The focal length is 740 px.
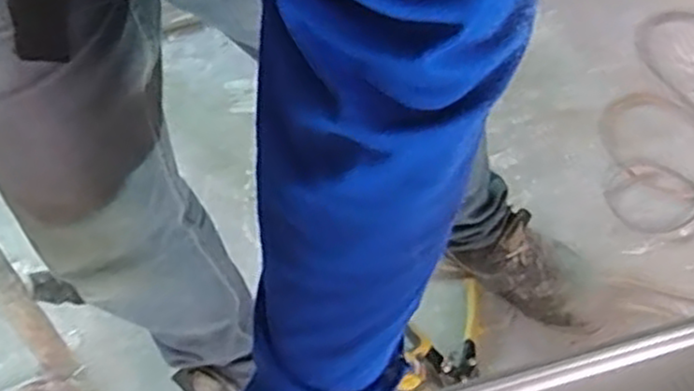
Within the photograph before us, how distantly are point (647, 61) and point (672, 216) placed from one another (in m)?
0.337

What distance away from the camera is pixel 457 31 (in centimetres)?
24.0

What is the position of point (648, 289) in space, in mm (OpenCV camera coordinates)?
(447, 139, 1084)

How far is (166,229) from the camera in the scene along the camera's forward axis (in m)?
0.691

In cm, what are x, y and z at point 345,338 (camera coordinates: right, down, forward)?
(-0.1, 6.6, 34.7)

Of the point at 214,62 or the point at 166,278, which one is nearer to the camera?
the point at 166,278

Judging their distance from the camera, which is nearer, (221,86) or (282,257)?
(282,257)

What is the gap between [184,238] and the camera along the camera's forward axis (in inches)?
28.57

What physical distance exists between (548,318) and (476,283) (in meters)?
0.115

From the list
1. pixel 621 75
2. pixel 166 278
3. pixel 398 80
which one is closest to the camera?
pixel 398 80

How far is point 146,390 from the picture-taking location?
1.030m

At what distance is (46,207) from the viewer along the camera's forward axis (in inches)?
22.81

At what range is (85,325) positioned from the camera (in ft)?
3.599

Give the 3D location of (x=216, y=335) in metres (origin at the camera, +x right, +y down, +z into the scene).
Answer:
(-0.150, 0.160, 0.858)

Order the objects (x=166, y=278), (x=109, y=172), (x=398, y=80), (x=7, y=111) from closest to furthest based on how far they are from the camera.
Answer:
(x=398, y=80) → (x=7, y=111) → (x=109, y=172) → (x=166, y=278)

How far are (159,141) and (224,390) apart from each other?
1.249ft

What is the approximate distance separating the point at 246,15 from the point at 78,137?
0.158 m

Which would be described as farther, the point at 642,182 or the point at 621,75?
the point at 621,75

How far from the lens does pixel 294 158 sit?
0.311 metres

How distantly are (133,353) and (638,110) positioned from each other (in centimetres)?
93.0

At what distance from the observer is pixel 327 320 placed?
1.130 feet

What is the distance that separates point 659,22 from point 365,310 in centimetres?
128.0

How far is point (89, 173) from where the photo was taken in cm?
58.3
